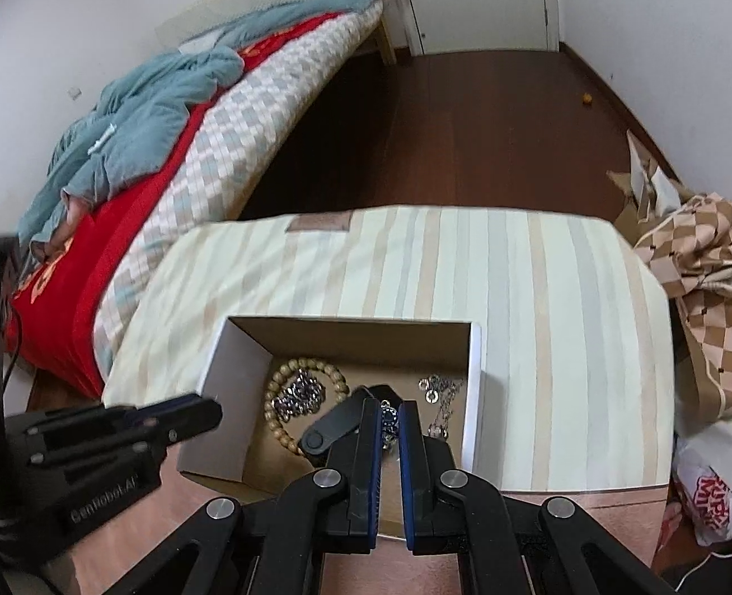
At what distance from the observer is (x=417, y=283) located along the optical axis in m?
0.291

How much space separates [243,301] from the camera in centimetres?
33.8

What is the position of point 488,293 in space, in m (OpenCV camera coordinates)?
(0.098, -0.004, 0.266)

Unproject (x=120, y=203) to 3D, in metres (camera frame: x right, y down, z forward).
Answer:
(-0.472, -0.187, 0.521)

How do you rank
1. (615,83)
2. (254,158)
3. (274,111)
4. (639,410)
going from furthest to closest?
(615,83) > (274,111) > (254,158) > (639,410)

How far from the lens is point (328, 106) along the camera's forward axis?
157.1 centimetres

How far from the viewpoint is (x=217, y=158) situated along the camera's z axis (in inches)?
21.81

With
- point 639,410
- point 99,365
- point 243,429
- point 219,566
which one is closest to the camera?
point 219,566

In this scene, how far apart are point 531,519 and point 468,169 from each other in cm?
112.4

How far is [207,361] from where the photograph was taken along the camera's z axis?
0.731ft

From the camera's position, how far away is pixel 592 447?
0.589 feet

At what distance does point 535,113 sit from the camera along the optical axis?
1134 mm

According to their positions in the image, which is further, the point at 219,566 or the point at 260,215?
the point at 260,215

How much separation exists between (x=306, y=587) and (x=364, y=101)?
1.783 m

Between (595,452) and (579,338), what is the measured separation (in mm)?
87

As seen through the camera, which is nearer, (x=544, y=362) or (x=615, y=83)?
(x=544, y=362)

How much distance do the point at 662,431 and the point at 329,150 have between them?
4.544 feet

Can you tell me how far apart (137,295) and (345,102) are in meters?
1.513

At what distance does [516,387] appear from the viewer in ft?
0.724

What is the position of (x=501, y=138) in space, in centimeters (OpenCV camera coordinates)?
(47.5, -58.3, 108.7)

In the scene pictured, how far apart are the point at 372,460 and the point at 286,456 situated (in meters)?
0.190

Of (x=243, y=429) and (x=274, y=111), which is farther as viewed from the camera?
(x=274, y=111)

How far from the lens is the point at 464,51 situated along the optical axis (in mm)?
1669
